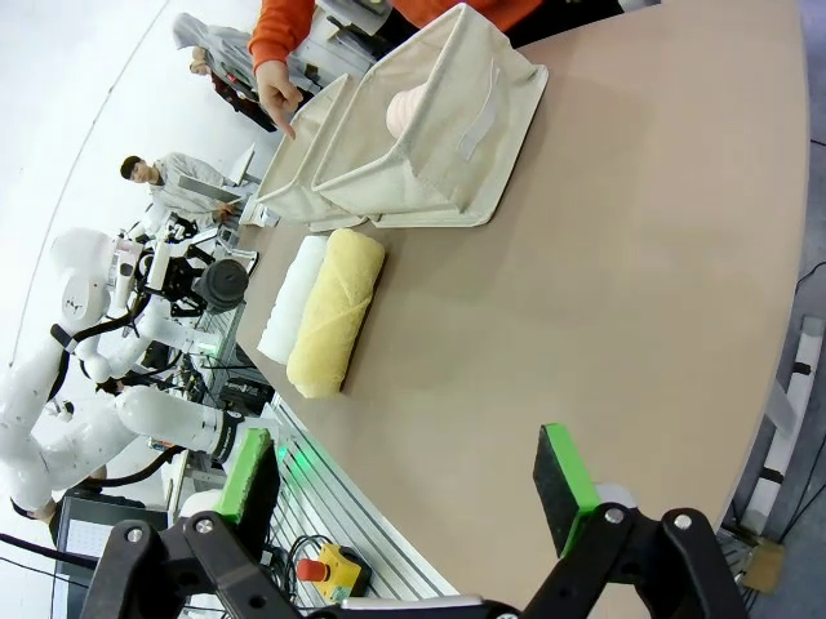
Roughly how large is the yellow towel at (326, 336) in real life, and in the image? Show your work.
Real span ~ 22.1 cm
Edge pixels: (307, 396), (361, 233)
Span in pixels = sqrt((361 - 307)**2 + (396 - 233)**2) = 172 px
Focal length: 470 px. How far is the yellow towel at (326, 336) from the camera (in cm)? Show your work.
Distance = focal length * real span / span in pixels = 470 * 22.1 / 172 = 60.4 cm
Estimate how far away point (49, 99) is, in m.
3.00
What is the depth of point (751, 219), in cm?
25.2
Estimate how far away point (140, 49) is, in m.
3.32
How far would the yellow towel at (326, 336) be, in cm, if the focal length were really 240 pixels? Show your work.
Distance = focal length * real span / span in pixels = 240 * 22.1 / 172 = 30.8 cm
